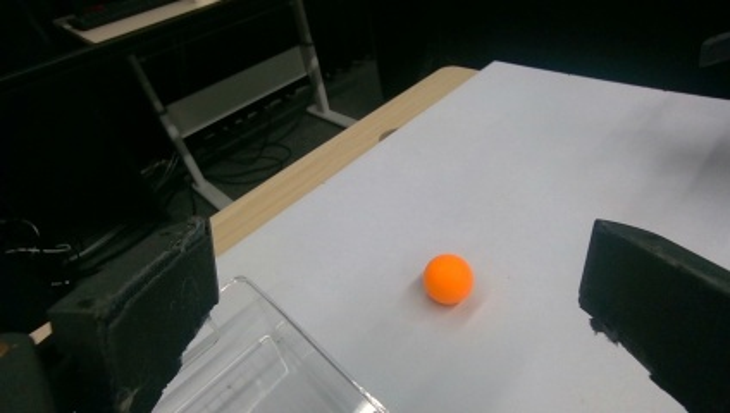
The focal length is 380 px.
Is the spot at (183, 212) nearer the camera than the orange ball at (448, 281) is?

No

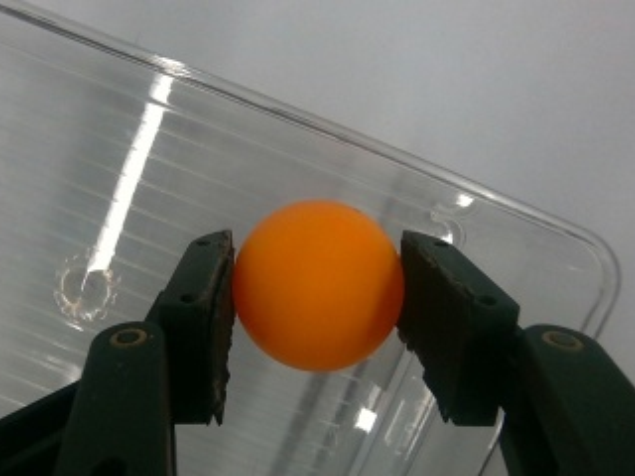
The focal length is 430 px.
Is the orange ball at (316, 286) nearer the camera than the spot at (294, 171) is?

Yes

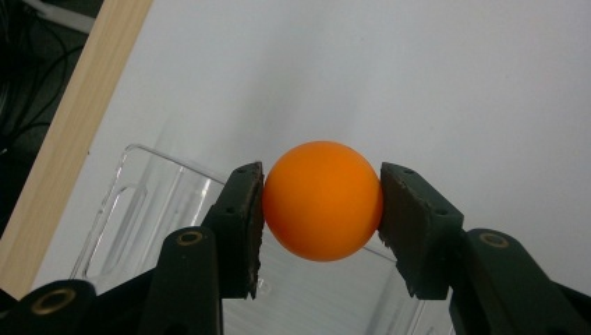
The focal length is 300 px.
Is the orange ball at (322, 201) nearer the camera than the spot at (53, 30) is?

Yes

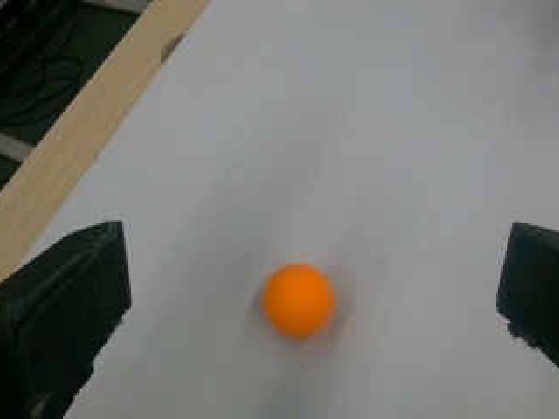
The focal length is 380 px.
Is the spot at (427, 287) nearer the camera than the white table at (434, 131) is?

Yes

